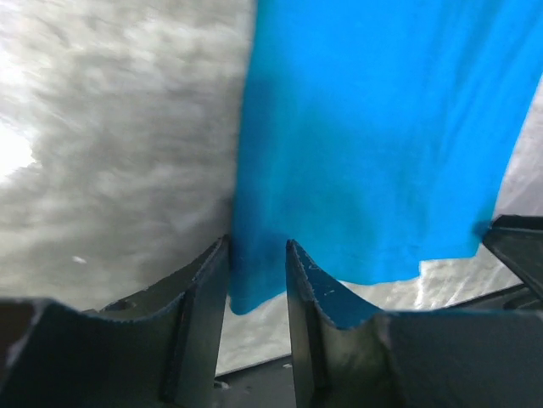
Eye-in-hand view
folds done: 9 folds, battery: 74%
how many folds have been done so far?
9 folds have been done so far.
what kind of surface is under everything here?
a mottled grey, marble-like surface
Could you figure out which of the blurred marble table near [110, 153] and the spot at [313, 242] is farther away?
The spot at [313, 242]
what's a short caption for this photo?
gripper over blue cloth
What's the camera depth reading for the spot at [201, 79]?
0.122 metres
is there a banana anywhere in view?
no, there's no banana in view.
